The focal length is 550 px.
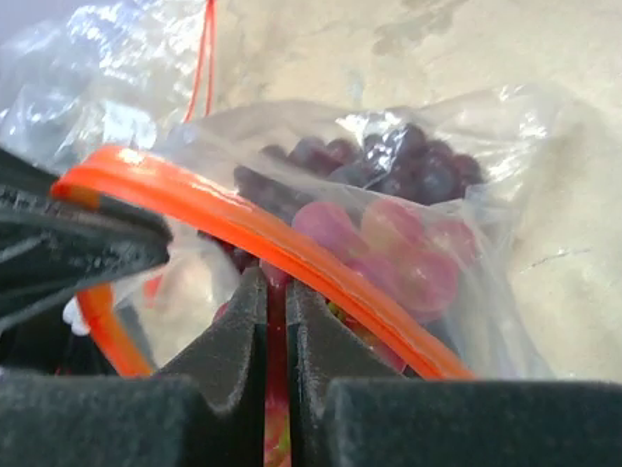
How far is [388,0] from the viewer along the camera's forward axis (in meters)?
0.399

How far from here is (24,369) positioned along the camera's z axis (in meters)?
0.449

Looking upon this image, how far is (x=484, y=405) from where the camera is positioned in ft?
0.113

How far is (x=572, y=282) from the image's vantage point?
0.289m

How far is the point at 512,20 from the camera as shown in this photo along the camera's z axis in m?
0.343

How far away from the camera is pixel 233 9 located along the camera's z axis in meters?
0.494

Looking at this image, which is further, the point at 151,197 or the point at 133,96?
the point at 133,96

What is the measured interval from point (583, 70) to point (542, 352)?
0.517 feet

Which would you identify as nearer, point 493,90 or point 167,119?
point 493,90

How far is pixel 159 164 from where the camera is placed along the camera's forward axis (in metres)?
0.138

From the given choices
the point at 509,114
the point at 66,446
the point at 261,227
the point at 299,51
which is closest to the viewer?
the point at 66,446

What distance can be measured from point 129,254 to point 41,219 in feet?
0.088

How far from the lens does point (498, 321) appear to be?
295 mm

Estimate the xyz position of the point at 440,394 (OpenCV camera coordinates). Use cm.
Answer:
(0.8, 1.0, 3.5)

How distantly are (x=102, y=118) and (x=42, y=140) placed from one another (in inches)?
3.08

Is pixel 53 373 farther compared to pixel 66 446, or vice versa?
pixel 53 373

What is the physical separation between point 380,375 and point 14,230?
11.1 centimetres

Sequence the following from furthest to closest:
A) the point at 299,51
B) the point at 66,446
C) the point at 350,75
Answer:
the point at 299,51 > the point at 350,75 > the point at 66,446

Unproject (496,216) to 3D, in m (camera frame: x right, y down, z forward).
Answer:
(0.101, -0.009, 0.307)

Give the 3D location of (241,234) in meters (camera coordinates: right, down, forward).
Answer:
(-0.016, 0.000, 0.129)

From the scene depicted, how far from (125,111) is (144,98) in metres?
0.021

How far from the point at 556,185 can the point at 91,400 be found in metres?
0.311

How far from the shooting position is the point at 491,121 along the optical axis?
330 millimetres
